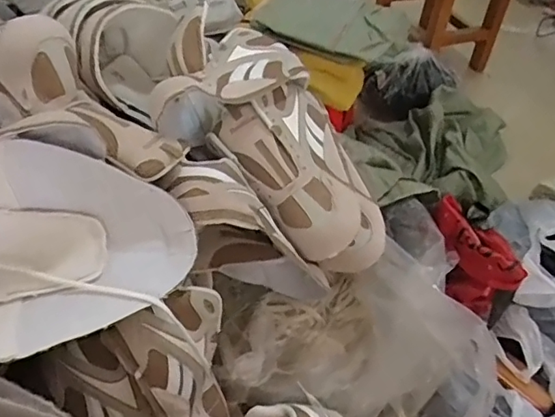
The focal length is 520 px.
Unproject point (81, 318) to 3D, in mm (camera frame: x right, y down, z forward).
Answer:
(-173, 98, 458)

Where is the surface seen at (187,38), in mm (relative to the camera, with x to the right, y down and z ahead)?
(-108, -205, 625)

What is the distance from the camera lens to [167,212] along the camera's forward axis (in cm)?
51.7

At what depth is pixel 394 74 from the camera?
1220 millimetres

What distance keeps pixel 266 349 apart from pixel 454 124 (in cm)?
71.1

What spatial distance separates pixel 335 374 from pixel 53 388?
331mm

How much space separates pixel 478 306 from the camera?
2.452 feet

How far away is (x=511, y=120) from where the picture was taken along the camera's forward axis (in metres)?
1.38

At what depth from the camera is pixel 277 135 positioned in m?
0.62

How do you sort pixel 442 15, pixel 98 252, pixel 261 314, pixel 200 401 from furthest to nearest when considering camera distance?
pixel 442 15 → pixel 261 314 → pixel 200 401 → pixel 98 252

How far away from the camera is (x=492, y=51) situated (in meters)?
1.39

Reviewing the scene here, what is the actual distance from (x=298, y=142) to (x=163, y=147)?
0.17m

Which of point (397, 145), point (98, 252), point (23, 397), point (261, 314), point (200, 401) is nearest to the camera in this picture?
point (23, 397)

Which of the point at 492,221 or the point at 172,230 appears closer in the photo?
the point at 172,230

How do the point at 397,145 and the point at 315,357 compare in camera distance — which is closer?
the point at 315,357

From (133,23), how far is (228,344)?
1.467 ft

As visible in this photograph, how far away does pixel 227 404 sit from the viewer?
0.61m

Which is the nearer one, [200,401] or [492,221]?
[200,401]

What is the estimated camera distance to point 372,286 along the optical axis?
63.8 cm

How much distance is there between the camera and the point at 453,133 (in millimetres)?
1098

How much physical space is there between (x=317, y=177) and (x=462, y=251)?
9.34 inches

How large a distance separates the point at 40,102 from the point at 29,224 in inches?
5.44

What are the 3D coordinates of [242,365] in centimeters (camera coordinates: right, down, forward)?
(-4.2, 19.0, 62.6)
